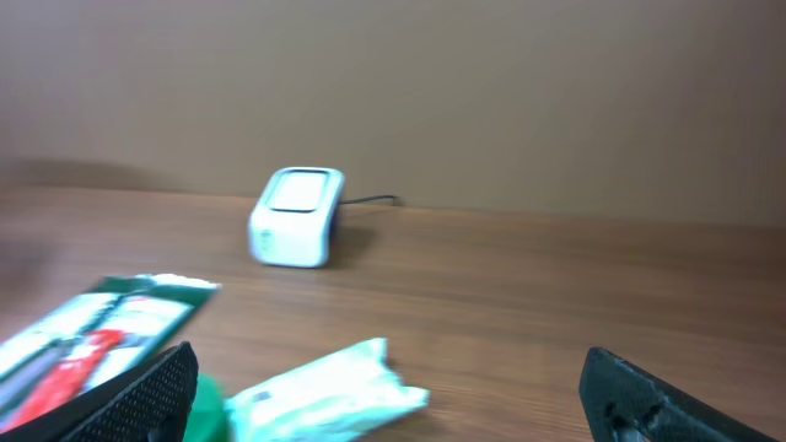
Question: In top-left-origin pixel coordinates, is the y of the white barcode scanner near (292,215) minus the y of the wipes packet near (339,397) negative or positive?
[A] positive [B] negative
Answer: B

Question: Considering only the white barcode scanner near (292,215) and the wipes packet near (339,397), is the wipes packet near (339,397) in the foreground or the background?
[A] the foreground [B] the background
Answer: A

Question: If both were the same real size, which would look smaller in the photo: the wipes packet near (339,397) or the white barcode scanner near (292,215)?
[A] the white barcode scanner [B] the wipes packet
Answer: A

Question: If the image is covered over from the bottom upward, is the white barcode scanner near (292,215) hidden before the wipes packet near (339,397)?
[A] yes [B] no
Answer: B

